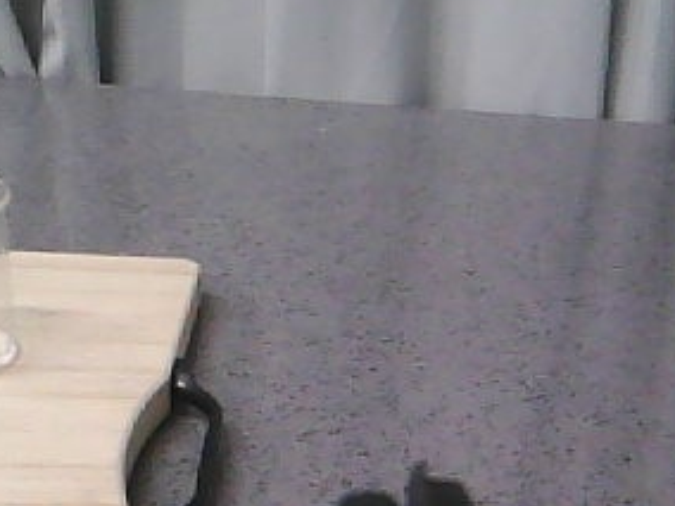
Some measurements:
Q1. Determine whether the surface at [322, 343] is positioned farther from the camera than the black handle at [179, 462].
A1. Yes.

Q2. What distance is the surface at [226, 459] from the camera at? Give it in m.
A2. The camera is 0.402 m from the surface at [226, 459].

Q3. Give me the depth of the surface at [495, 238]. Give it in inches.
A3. Looks like 23.2 in.

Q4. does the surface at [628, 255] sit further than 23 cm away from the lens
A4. Yes.

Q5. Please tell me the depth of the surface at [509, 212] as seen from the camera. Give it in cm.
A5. Roughly 62.3 cm.

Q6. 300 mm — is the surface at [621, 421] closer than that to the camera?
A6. No.

